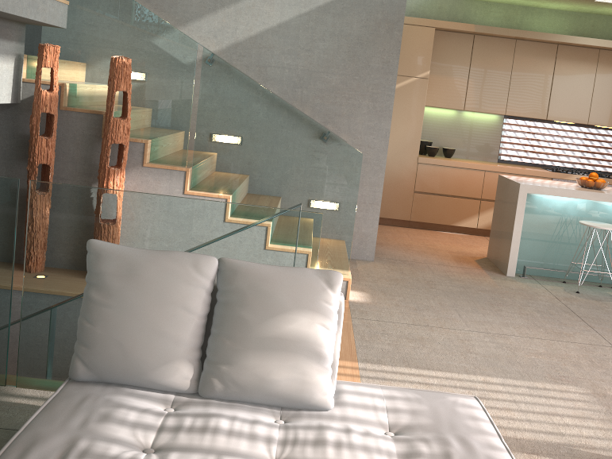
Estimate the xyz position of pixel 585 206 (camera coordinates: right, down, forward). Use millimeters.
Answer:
(2718, -228, 6777)

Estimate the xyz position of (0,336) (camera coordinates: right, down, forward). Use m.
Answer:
(-1.41, 0.49, 3.31)

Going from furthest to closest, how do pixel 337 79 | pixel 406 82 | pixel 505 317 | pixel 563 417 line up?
pixel 406 82, pixel 337 79, pixel 505 317, pixel 563 417

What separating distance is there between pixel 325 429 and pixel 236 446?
1.05ft

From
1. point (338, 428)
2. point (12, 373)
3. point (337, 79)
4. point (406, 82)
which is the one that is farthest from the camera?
point (406, 82)

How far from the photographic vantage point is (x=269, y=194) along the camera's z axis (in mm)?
5306

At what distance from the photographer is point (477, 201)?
8.67m

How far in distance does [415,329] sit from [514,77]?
4926mm

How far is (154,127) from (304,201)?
1.25 metres

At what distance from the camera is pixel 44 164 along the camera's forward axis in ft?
16.8

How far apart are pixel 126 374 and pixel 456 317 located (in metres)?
3.22

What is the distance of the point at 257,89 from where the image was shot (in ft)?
16.9

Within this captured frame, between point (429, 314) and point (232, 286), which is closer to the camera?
point (232, 286)

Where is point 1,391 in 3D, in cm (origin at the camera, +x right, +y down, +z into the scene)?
(-139, 74, 330)

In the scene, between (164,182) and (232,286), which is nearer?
(232,286)

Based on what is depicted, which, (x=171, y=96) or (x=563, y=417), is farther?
(x=171, y=96)

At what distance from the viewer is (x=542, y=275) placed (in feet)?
22.7

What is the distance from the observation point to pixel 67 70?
203 inches

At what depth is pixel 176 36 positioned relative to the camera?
5.10 m

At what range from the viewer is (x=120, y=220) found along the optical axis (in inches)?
126

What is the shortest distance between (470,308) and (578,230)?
2.00 m

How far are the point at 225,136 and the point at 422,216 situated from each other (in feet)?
13.4

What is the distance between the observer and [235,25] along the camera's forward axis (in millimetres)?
6357
